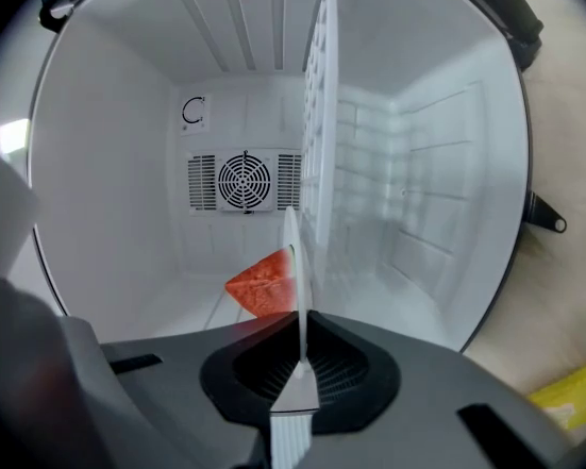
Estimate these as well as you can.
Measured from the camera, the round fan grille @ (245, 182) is 24 centimetres away.
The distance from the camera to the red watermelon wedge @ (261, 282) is 13 centimetres.
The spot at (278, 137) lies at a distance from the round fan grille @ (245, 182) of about 9 centimetres.
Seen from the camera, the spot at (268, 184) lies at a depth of 24 centimetres.
